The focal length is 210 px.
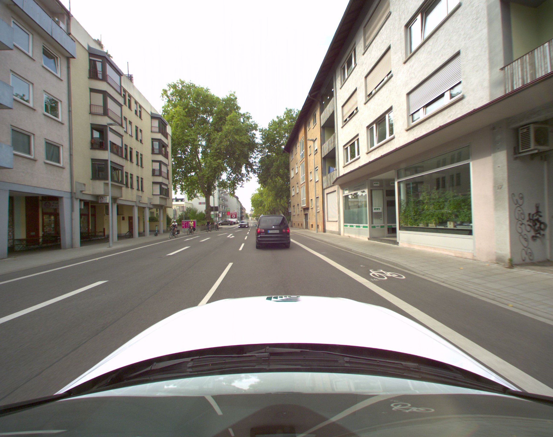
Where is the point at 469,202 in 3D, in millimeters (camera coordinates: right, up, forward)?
(5683, 450, 6206)

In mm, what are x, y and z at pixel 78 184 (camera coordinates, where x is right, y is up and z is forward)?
(-13810, 2238, 14164)

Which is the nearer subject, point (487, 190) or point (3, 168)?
point (487, 190)

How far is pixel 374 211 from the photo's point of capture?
438 inches

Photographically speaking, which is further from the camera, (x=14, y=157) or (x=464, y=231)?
(x=14, y=157)

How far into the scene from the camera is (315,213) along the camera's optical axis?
21.4 metres

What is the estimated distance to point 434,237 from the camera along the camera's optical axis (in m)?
7.40

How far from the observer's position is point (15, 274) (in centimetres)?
744

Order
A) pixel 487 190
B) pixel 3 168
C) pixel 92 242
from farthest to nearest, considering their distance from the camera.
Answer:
pixel 92 242, pixel 3 168, pixel 487 190

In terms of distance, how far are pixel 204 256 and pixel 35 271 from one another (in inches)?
233

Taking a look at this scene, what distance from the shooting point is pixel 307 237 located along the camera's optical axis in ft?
53.0

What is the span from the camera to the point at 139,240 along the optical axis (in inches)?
756

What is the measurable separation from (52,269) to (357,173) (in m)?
14.1

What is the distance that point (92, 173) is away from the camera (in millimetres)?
15601

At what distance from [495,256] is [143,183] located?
1093 inches

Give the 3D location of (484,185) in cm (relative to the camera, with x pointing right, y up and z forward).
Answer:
(571, 88, 580)

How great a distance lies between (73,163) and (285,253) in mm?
16111

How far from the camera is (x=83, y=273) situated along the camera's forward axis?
6.83 metres

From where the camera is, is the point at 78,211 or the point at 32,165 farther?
the point at 78,211

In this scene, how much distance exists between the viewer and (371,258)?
294 inches

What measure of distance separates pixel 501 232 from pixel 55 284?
11911mm

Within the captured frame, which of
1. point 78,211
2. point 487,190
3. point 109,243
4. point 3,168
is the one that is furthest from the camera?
point 109,243

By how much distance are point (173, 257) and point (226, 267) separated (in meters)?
3.64
